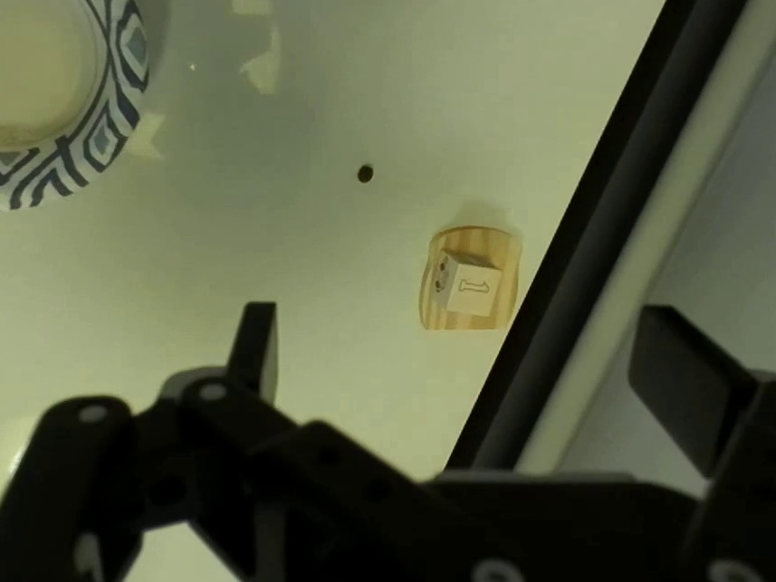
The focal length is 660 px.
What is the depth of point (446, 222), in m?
0.427
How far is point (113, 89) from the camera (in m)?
0.335
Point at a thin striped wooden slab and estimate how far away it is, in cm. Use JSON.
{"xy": [492, 244], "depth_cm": 43.1}
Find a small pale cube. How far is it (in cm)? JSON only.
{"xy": [467, 279], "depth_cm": 39.9}
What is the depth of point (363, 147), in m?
0.400
